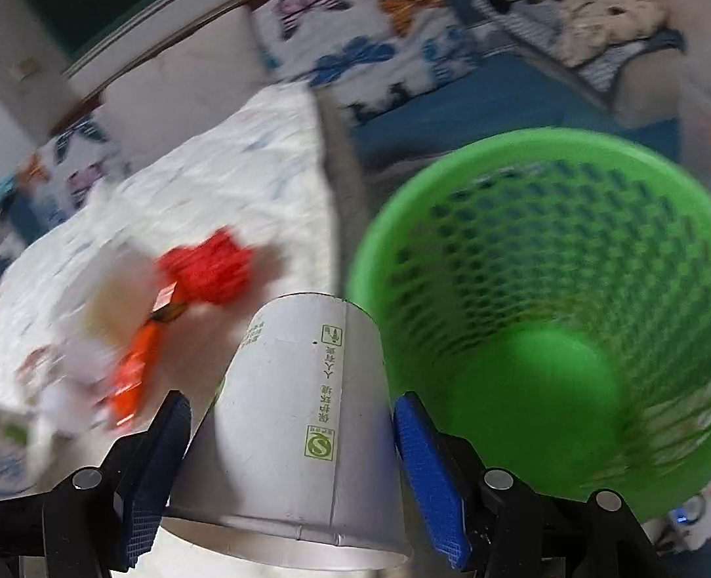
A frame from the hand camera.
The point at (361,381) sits 12 cm from the camera.
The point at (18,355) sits 40 cm from the camera.
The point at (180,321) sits 30 cm from the camera.
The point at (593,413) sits 35 cm from the camera.
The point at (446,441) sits 9 cm from the camera.
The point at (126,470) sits 7 cm from the camera.
